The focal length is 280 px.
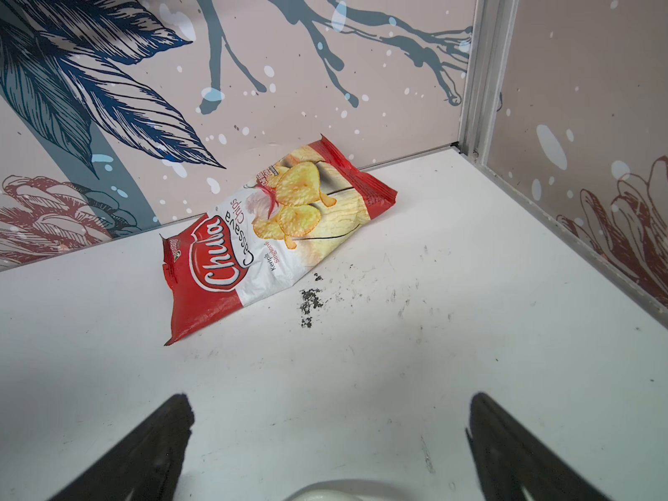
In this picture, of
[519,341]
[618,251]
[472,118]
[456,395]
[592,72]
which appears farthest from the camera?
[472,118]

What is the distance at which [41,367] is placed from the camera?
0.30 m

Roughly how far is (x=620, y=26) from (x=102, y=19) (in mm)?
549

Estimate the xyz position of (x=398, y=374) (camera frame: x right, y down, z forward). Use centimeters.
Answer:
(5.4, 9.8, 24.1)

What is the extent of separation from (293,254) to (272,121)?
23.8cm

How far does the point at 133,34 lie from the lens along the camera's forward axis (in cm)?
34.3

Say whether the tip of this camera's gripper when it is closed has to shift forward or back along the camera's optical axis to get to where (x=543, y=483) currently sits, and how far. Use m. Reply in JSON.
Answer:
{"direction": "back", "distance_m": 0.032}

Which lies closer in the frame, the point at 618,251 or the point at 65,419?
the point at 65,419

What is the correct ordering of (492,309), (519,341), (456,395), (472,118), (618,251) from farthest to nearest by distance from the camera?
1. (472,118)
2. (618,251)
3. (492,309)
4. (519,341)
5. (456,395)

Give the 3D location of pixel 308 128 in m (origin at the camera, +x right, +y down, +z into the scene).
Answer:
(-0.042, -0.186, 0.455)

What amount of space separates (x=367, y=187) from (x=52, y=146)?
45.7cm

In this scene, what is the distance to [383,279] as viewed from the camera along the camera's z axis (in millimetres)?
311

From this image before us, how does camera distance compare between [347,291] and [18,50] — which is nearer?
[347,291]

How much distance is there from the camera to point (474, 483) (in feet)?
0.61

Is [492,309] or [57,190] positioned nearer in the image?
[492,309]

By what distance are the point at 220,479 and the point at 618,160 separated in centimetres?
45.4

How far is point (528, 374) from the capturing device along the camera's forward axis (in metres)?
0.23

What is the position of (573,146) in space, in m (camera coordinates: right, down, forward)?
(0.281, -0.115, 0.334)

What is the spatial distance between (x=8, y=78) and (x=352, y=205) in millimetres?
458

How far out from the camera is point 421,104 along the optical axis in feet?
1.52

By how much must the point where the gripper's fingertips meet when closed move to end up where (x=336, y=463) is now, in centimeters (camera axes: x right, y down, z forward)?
(0.4, 9.5, 11.0)

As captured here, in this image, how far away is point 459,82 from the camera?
454 mm

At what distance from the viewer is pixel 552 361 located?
0.755 feet

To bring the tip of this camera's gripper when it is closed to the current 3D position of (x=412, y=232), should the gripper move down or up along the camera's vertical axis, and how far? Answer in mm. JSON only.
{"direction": "up", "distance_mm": 70}

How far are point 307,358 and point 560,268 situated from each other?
0.868 feet

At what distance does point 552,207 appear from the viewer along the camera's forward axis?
391 millimetres

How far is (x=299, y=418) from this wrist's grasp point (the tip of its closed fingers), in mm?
157
